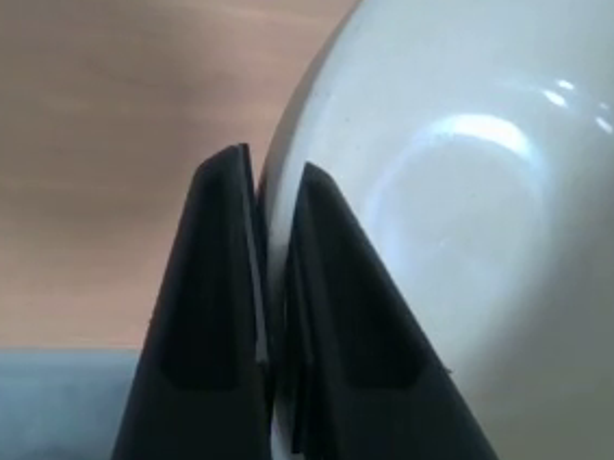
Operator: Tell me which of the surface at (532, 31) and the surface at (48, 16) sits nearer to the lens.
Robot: surface at (532, 31)
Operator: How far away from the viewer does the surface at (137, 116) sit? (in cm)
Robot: 26.9
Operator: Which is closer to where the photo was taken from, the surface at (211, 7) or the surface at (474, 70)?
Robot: surface at (474, 70)
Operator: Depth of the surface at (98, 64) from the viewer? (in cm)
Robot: 26.9
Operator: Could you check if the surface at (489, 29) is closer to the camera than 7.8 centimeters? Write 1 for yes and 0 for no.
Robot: 0
